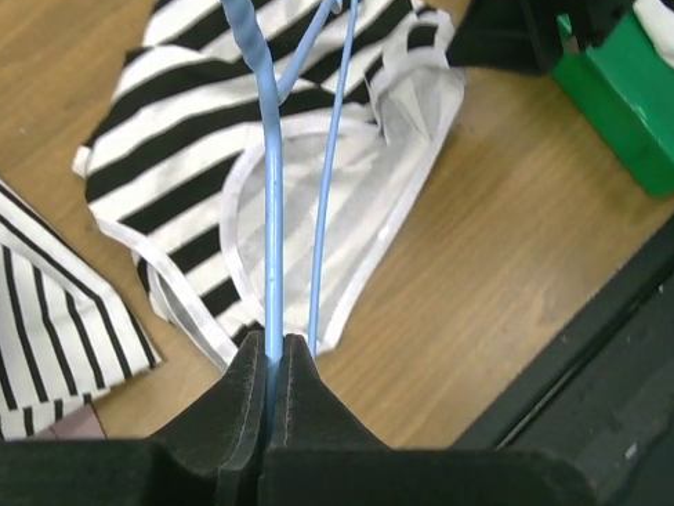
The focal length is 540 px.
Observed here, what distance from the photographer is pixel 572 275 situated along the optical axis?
424 mm

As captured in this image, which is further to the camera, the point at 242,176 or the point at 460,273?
the point at 460,273

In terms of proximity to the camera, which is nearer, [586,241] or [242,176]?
[242,176]

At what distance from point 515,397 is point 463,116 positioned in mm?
223

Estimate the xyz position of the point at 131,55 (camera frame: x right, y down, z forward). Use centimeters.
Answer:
(-14.7, -14.1, 38.3)

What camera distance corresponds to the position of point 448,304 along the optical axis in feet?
1.35

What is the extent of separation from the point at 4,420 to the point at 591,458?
400 millimetres

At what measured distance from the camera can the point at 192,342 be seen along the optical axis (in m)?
0.39

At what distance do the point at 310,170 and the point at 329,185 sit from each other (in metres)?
0.02

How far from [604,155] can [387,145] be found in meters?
0.17

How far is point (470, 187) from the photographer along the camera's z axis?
1.426 feet

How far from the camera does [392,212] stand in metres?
0.41

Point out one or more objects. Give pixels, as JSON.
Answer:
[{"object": "blue hanger", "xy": [272, 199]}]

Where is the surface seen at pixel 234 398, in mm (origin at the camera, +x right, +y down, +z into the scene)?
(-18, 25, 93)

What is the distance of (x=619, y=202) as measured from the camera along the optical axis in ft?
1.44

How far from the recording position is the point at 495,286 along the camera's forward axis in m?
0.42

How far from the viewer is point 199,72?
38.3cm

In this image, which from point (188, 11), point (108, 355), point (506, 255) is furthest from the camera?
point (506, 255)
